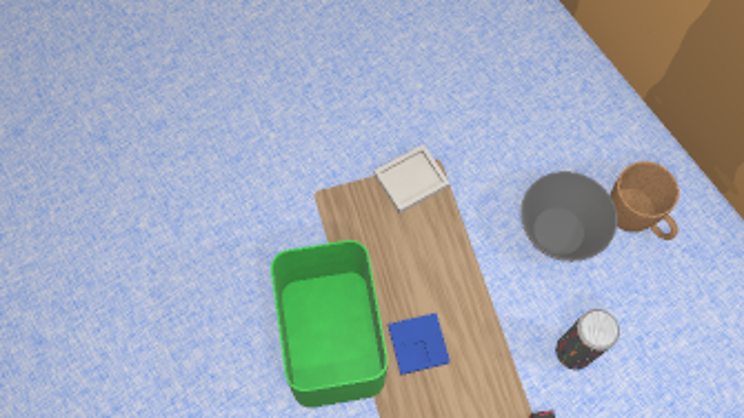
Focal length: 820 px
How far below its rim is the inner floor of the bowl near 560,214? about 2.4 inches
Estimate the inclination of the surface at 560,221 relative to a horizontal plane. about 2°
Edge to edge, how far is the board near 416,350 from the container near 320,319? about 0.7 inches
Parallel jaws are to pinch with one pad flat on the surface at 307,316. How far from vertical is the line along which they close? about 0°
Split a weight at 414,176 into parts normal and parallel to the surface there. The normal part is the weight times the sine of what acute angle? about 90°
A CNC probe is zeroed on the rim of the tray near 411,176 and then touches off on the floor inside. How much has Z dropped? about 0.3 inches
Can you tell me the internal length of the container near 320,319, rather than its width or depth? about 7.1 inches
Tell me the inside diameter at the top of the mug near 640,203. about 3.2 inches
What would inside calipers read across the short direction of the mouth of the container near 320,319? about 4.8 inches
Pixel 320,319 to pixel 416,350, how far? about 5.6 inches
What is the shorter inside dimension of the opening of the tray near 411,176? about 2.4 inches
